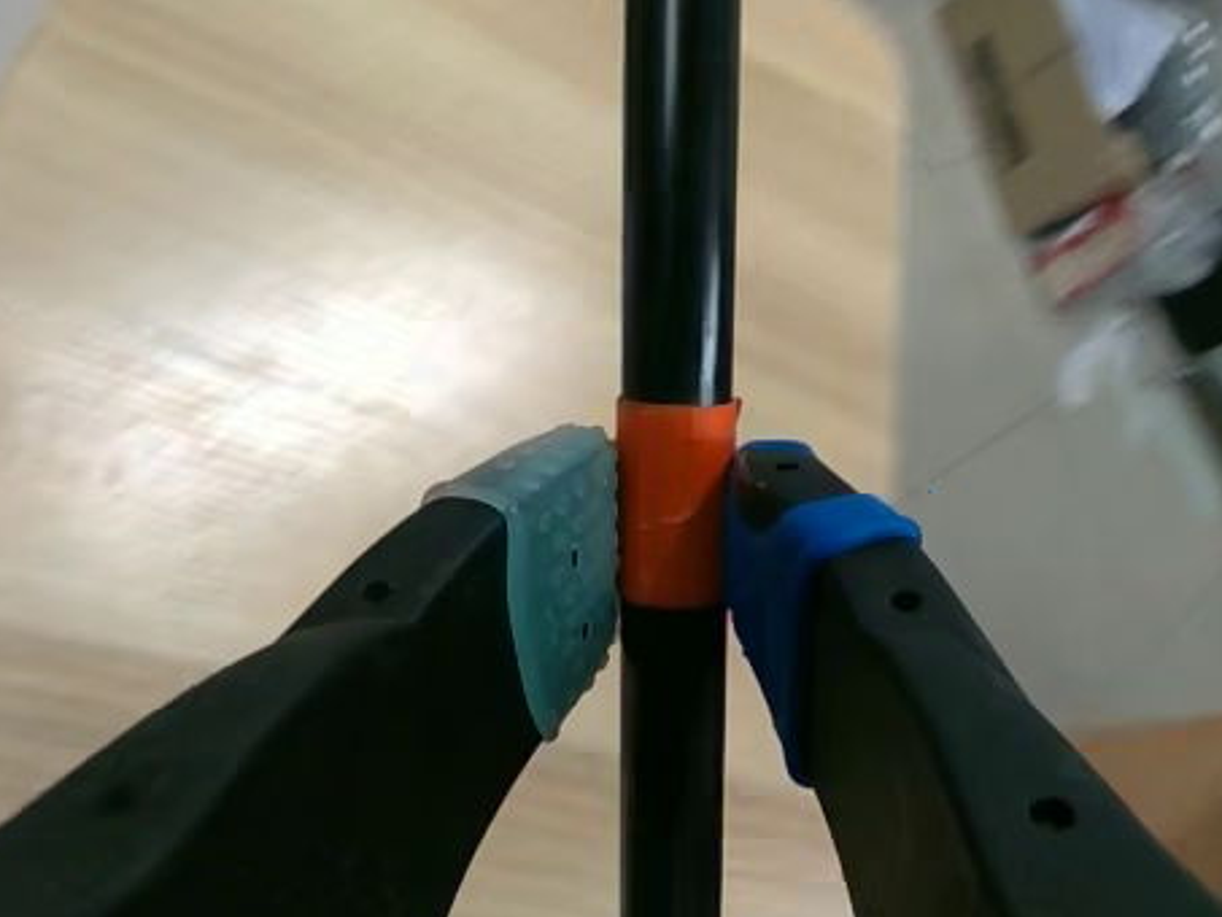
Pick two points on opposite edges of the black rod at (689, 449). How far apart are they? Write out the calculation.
Physical span ≈ 1.3 cm
Opposite edges: (615, 449), (731, 450)
Span in pixels = √((731 − 615)² + (450 − 449)²) = 116 px
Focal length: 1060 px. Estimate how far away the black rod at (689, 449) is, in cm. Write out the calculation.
Depth = focal length × physical span / span in pixels = 1060 × 1.3 / 116 = 11.9 cm
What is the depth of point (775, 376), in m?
0.44
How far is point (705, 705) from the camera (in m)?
0.12
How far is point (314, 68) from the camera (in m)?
0.35
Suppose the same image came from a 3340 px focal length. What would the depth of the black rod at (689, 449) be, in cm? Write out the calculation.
Depth = focal length × physical span / span in pixels = 3340 × 1.3 / 116 = 37.4 cm
